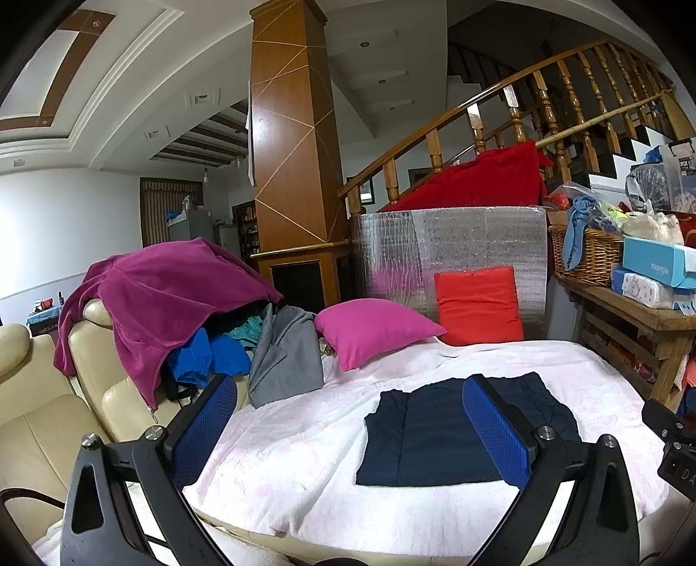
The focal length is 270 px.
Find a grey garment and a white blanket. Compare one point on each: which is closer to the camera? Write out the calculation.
Grey garment: at (286, 364), depth ≈ 87.8 cm
White blanket: at (281, 468), depth ≈ 50.2 cm
Comparison: 50.2 < 87.8
Closer: white blanket
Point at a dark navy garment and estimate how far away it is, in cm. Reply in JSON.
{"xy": [424, 439], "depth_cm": 46.5}
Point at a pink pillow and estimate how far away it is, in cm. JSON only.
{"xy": [361, 329], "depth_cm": 86.8}
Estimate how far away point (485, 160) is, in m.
1.07
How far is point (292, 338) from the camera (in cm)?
97.2
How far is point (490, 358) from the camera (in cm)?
86.0
